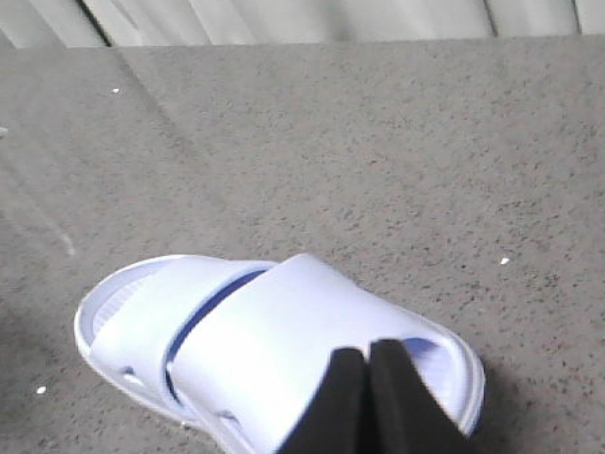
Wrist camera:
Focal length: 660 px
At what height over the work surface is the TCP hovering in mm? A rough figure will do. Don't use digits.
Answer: One hundred ninety millimetres.
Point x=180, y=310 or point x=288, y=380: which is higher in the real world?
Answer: Point x=288, y=380.
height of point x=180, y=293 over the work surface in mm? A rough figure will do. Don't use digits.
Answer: Fifty-four millimetres.
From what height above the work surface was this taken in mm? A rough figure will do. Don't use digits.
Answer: Two hundred eighty-five millimetres.
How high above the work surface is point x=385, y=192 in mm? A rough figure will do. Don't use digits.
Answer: Zero millimetres.
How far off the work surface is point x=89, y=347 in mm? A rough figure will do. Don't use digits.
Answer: Forty-three millimetres.
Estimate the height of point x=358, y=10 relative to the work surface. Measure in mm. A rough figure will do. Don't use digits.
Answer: Thirty millimetres.
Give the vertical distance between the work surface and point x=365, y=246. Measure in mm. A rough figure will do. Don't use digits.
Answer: Zero millimetres.
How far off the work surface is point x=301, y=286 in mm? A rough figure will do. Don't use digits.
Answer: Eighty-seven millimetres.
